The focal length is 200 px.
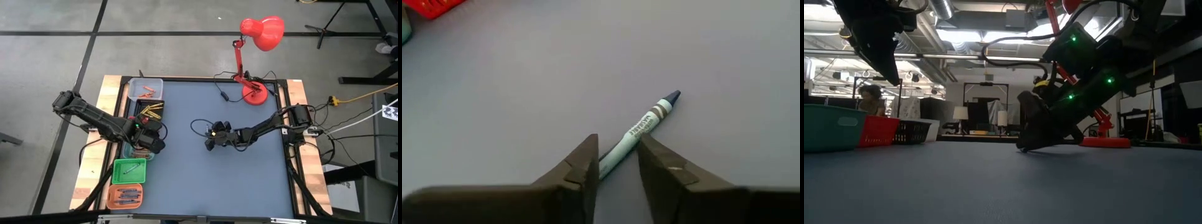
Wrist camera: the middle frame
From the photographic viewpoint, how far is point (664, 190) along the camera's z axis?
0.075m

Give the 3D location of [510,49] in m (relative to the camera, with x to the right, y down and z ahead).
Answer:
(-0.070, -0.049, 0.158)

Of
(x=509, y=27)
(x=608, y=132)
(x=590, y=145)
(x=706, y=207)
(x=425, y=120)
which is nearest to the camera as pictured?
(x=706, y=207)

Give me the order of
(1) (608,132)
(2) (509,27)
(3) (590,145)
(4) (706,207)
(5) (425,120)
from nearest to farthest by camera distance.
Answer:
(4) (706,207) → (3) (590,145) → (1) (608,132) → (5) (425,120) → (2) (509,27)

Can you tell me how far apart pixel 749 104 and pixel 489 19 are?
209 mm

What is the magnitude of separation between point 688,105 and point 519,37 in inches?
5.33

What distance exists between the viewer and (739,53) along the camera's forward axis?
115mm

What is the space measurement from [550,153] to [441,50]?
0.491 ft

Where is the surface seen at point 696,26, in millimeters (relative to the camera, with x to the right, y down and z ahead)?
(62, -55, 129)

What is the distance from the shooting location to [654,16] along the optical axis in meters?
0.141

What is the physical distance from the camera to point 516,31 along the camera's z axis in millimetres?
166

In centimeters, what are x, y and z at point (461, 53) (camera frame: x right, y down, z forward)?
(-11.7, -5.0, 17.0)

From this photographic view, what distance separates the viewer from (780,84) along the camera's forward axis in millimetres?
103

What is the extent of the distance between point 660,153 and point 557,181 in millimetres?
44

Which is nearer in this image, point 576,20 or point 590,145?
point 590,145

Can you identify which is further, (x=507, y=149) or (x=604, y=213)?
(x=507, y=149)

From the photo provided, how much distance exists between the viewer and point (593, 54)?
137mm

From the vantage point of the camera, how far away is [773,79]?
105 mm

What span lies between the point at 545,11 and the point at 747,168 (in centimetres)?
17.5

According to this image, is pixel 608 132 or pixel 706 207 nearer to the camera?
pixel 706 207

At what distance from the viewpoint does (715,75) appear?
112 mm

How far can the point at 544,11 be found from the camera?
169 mm

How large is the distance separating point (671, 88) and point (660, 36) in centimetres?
4.0
